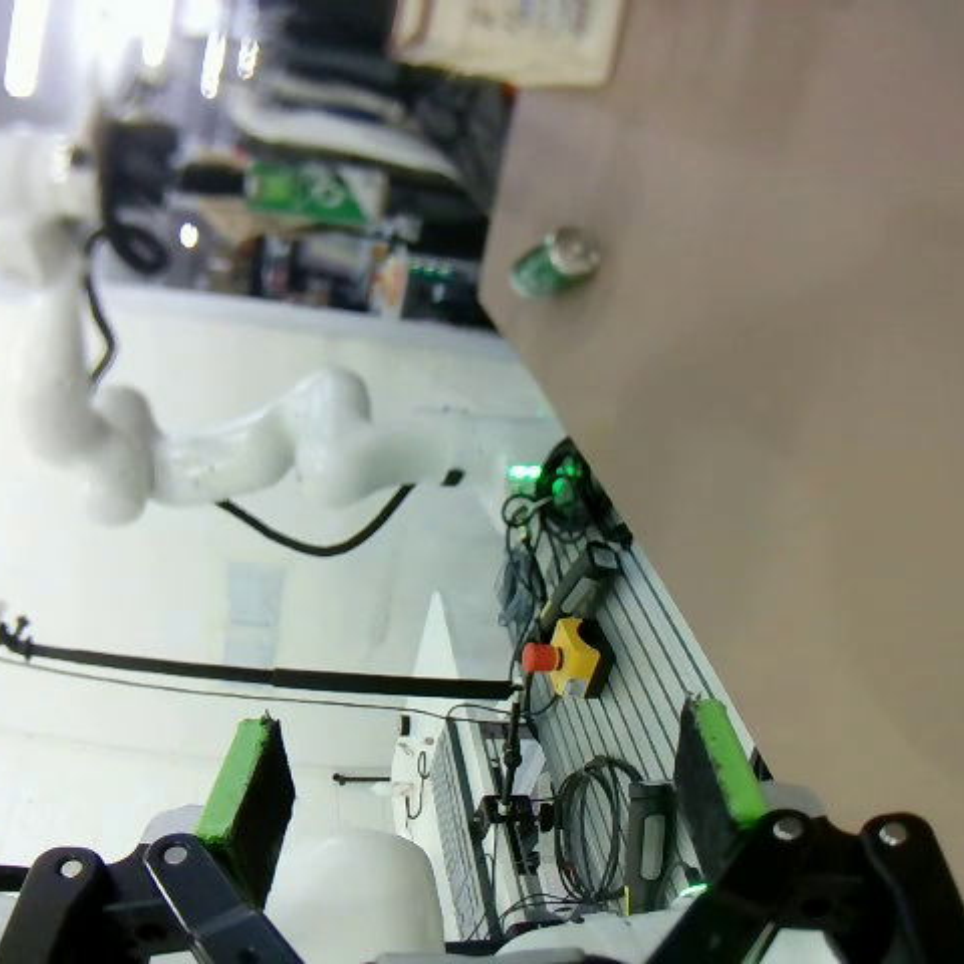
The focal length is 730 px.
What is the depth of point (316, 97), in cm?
173.1
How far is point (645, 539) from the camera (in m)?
0.541
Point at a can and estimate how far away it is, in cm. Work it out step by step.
Pixel: (561, 262)
Edges: (540, 244), (569, 287)
Size in the image = √((569 - 540)² + (287 - 244)²) = 52 px
Real size ≈ 5.4 cm
Distance from the camera = focal length · real size / size in the image = 730 · 5.4 / 52 = 75.8 cm
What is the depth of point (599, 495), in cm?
99.3
